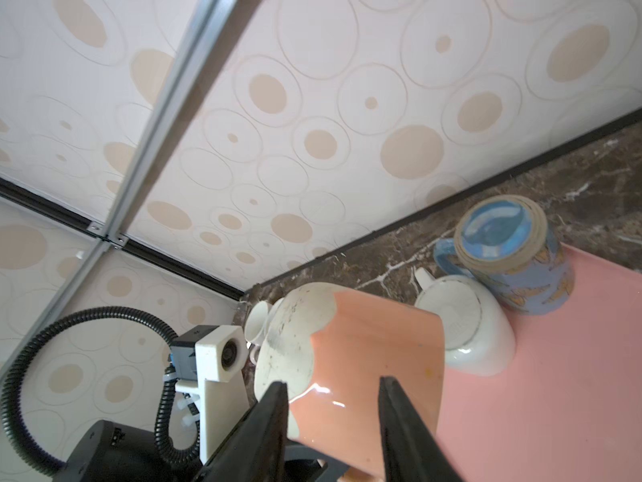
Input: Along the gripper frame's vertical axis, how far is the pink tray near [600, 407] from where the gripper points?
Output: The tool-frame vertical offset from the gripper line to the pink tray near [600, 407] comes out to 14.8 centimeters down.
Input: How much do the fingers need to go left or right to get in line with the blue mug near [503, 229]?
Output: Relative to the jaws, the side-to-side position of the blue mug near [503, 229] is 16.8 centimeters right.
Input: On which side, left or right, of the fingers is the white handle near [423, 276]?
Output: From the hand's current position, the white handle near [423, 276] is to the right.
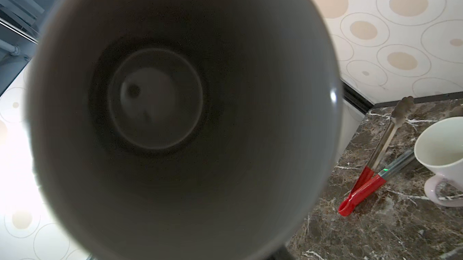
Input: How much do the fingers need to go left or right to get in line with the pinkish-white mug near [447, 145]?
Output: Relative to the jaws, the side-to-side position of the pinkish-white mug near [447, 145] is 36.6 centimeters right.
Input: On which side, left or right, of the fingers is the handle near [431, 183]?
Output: From the hand's current position, the handle near [431, 183] is to the right.
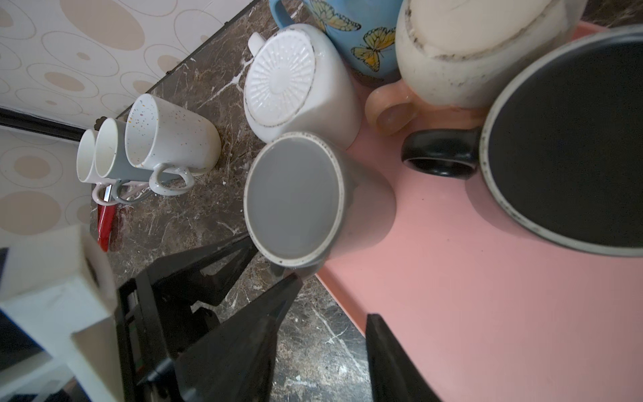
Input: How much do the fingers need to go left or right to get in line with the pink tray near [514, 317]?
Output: Relative to the jaws, the side-to-side position of the pink tray near [514, 317] is 14.3 centimeters right.
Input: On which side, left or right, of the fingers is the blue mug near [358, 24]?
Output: From the hand's current position, the blue mug near [358, 24] is to the right.
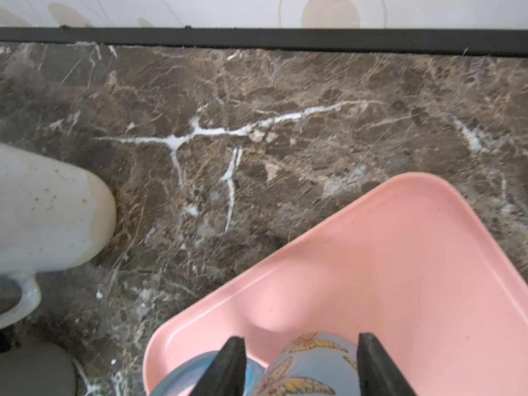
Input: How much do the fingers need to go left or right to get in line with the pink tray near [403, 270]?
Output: Relative to the jaws, the side-to-side position of the pink tray near [403, 270] is 7.3 centimeters right.
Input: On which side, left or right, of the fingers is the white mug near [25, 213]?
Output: From the hand's current position, the white mug near [25, 213] is to the left.
